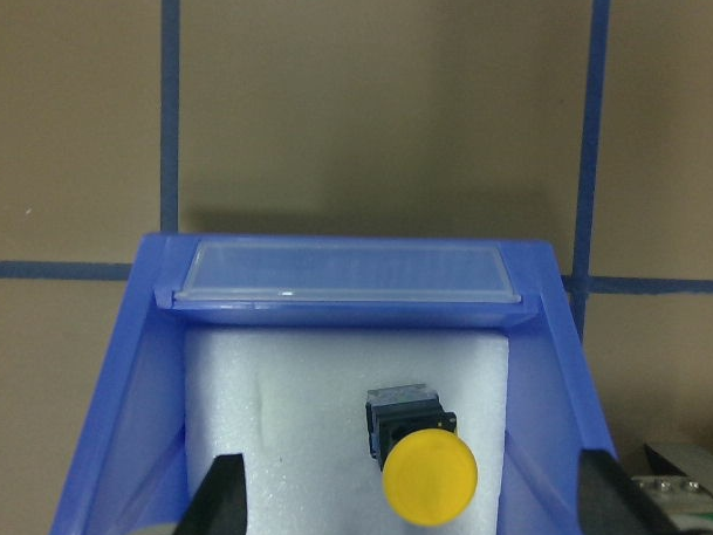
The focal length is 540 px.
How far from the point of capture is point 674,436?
1.091ft

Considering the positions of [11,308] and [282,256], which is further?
[11,308]

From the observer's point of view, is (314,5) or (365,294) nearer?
(365,294)

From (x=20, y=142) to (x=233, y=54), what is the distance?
12.6 cm

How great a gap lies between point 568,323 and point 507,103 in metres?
0.14

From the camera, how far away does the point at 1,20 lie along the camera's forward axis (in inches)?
11.52

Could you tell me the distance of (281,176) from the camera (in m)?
0.31

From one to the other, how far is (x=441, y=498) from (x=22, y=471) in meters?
0.25

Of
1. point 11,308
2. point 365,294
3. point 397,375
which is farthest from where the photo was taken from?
point 11,308

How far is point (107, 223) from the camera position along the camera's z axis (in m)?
0.31

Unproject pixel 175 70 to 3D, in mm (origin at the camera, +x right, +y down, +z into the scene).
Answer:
(-99, -107, 298)

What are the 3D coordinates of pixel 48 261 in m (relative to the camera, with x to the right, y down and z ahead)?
(-0.172, -0.003, 0.307)

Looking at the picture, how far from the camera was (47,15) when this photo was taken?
29.3 cm

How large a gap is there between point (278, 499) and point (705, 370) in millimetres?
267

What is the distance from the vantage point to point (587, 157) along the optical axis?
0.31 m

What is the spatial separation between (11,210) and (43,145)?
1.59 inches

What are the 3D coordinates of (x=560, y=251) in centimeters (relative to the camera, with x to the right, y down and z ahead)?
(12.0, -1.0, 31.8)

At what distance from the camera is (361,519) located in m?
0.29

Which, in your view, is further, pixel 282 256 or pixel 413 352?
pixel 413 352

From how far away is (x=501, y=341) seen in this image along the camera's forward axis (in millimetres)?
288

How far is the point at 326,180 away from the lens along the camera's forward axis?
308 mm

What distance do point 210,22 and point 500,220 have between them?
195 millimetres

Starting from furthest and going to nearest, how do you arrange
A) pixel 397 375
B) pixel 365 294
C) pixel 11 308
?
pixel 11 308 → pixel 397 375 → pixel 365 294
